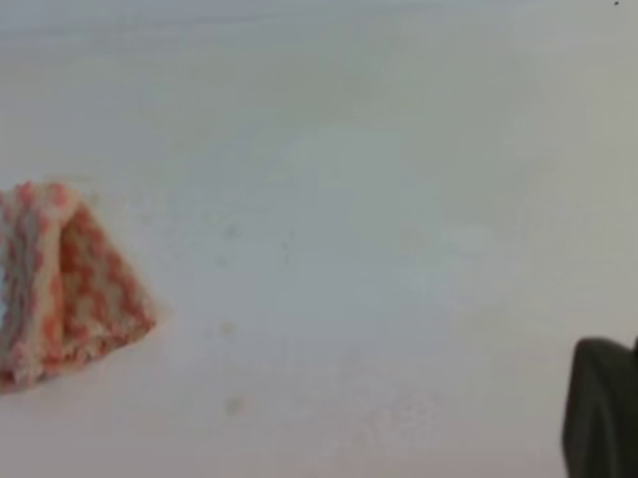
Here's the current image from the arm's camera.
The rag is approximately 2.6 inches in width.
